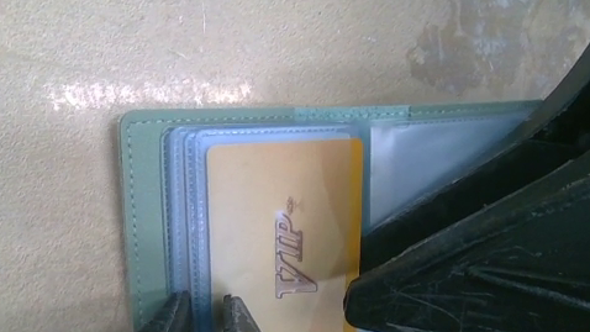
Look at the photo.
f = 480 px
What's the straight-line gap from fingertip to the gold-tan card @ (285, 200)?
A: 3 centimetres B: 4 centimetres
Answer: B
